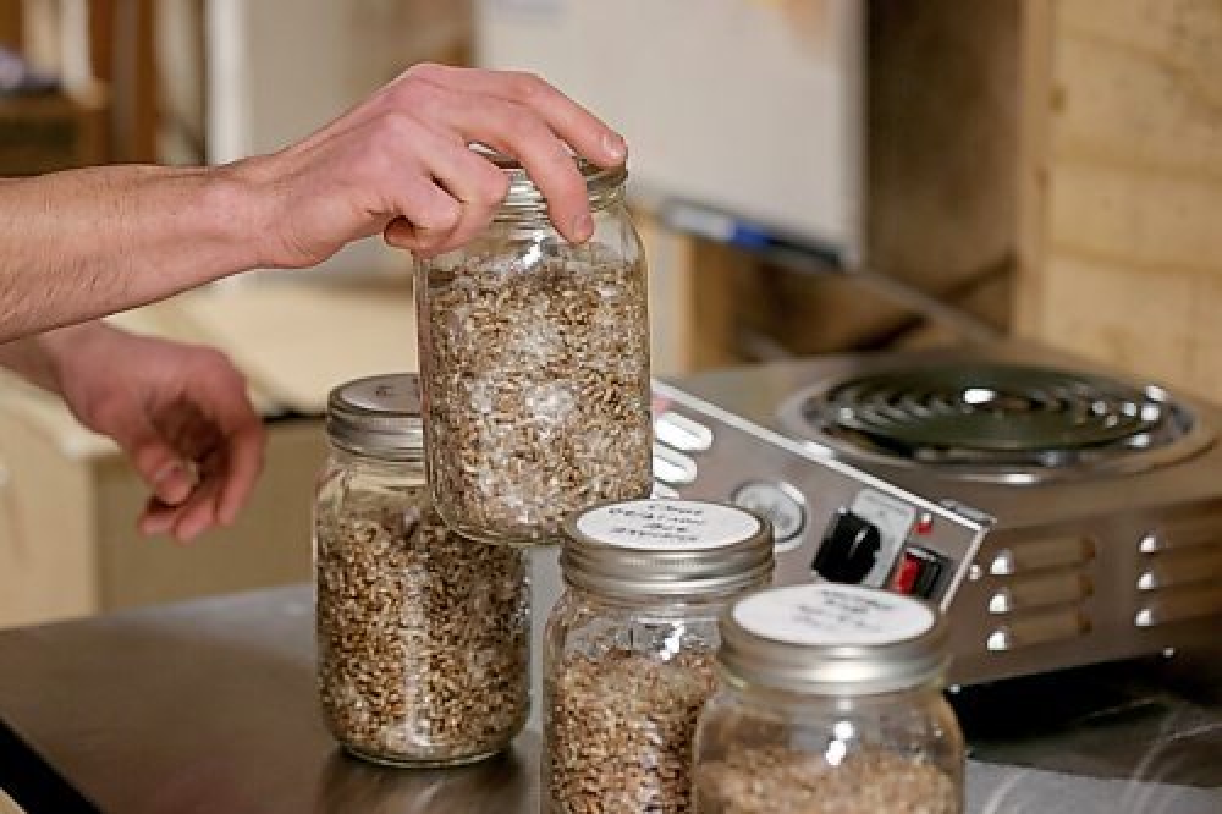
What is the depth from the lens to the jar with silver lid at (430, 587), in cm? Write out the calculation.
Edge pixels: (413, 373), (411, 767)
True size parallel to the image plane ≈ 17.9 cm
Size in the image = √((413 − 411)² + (767 − 373)²) = 394 px
Focal length ≈ 3510 px
Depth = focal length × true size ÷ size in the image = 3510 × 17.9 ÷ 394 = 159.5 cm
